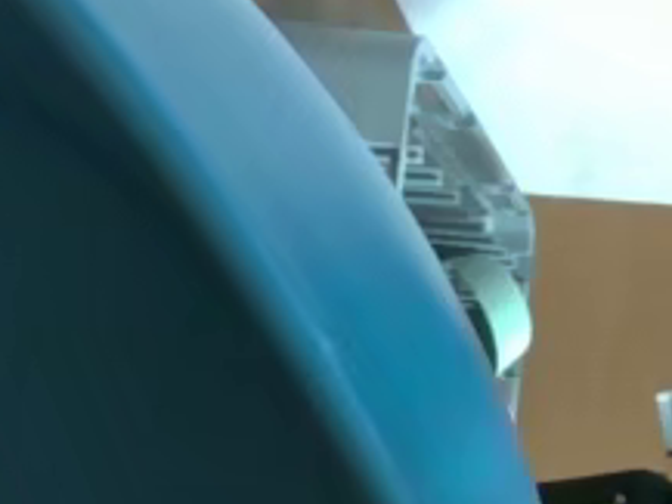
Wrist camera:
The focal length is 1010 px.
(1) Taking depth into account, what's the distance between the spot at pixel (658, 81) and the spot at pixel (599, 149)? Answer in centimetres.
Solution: Best guess: 16.5 centimetres.
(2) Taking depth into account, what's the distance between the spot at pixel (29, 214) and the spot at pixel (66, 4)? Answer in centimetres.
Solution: Best guess: 6.1 centimetres.
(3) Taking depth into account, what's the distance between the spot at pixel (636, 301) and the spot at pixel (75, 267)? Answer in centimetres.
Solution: Best guess: 110.6 centimetres.
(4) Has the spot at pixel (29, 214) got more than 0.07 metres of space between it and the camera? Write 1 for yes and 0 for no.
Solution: 1
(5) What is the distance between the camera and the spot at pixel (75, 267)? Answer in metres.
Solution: It's 0.117 metres away.
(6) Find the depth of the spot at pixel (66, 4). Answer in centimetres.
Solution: Looks like 6.0 centimetres.
